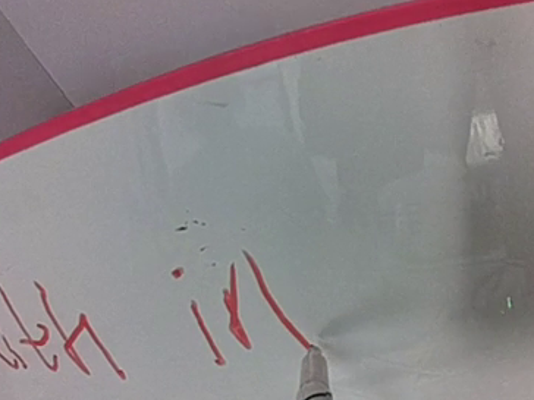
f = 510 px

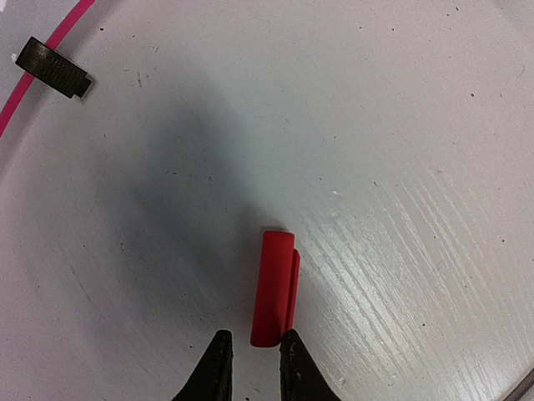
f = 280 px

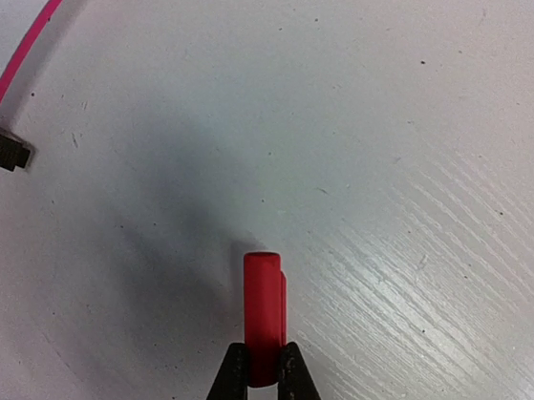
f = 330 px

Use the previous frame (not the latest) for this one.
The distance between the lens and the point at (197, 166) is 10.6 cm.
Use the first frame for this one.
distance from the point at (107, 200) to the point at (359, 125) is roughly 8.4 cm
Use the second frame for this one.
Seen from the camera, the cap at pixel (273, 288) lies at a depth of 9.3 cm.
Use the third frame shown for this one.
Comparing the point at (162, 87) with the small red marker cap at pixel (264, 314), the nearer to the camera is the small red marker cap at pixel (264, 314).
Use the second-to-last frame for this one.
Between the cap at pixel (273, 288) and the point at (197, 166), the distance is 5.3 cm.
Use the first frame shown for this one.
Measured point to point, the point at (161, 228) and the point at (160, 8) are 48.1 cm apart.
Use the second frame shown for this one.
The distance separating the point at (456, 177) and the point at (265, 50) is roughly 9.7 cm.
